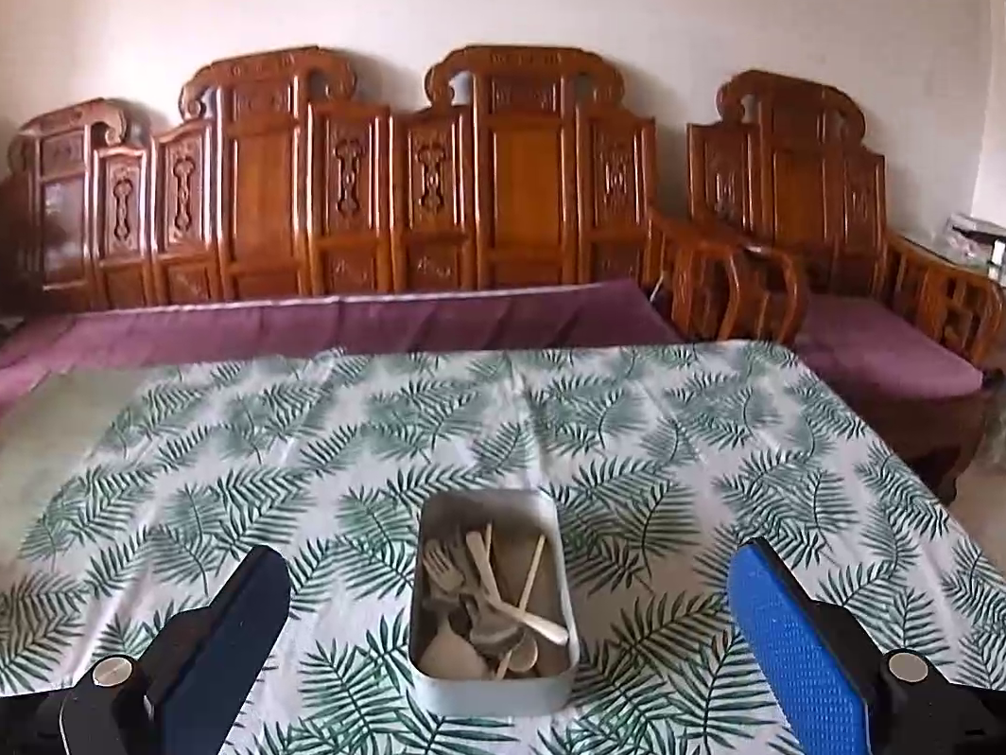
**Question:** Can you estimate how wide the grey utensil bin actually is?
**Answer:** ~0.131 m

